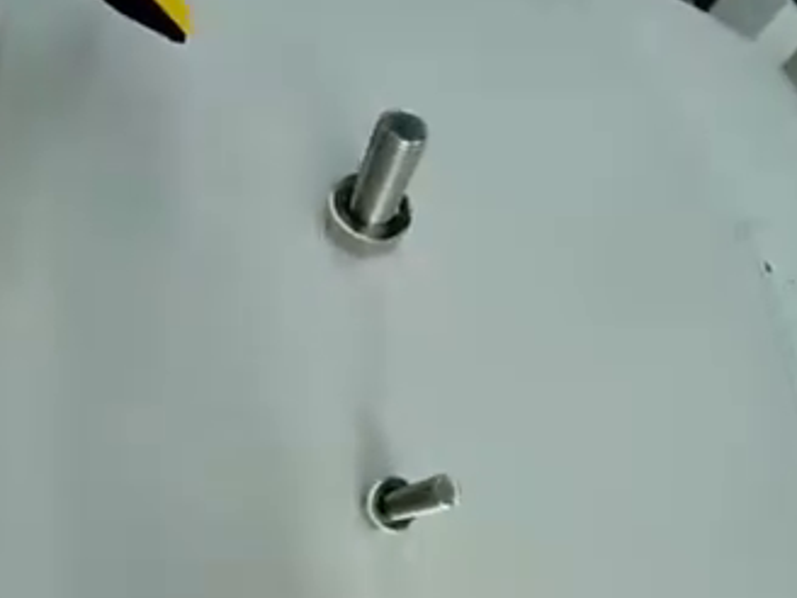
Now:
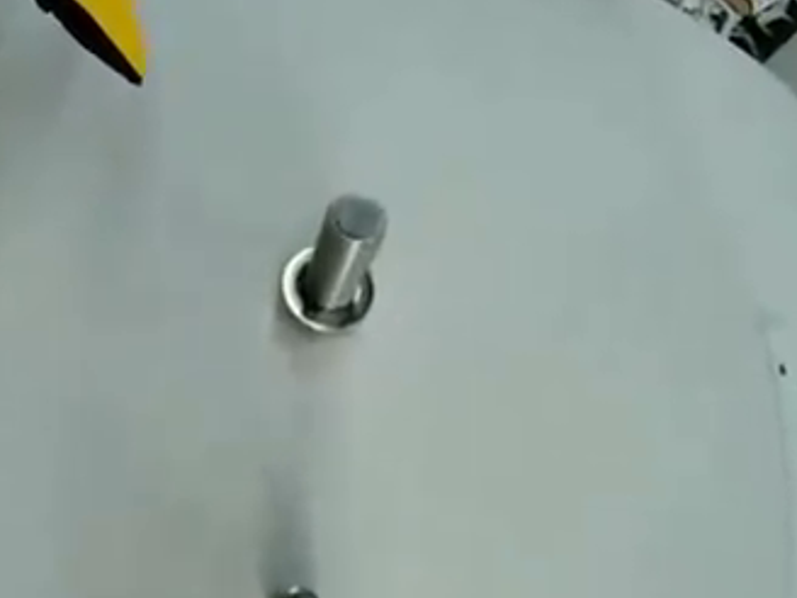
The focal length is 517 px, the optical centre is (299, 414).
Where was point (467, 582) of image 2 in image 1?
[539, 466]
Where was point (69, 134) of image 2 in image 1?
[95, 111]
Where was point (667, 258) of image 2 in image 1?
[650, 178]
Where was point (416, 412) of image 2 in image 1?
[463, 314]
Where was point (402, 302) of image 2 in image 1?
[431, 223]
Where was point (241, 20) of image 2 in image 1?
[237, 7]
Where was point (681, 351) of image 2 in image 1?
[679, 254]
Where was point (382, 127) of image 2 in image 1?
[383, 84]
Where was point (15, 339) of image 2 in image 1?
[69, 289]
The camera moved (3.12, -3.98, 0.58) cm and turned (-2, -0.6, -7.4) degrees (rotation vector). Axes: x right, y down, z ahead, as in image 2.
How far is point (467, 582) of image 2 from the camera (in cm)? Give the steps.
Match in image 1: (539, 466)
Lens distortion: too large to triangulate
Estimated depth: about 19.2 cm
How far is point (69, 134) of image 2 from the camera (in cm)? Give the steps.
Match in image 1: (95, 111)
Lens distortion: too large to triangulate
Estimated depth: about 21.1 cm
